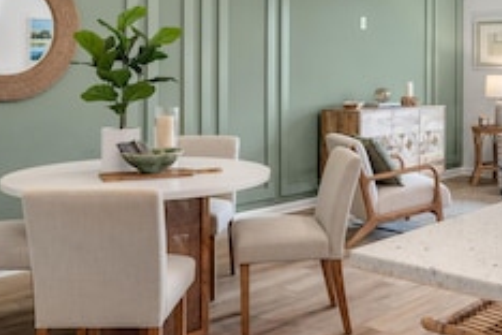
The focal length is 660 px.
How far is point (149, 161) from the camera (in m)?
3.027
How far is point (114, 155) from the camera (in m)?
3.152
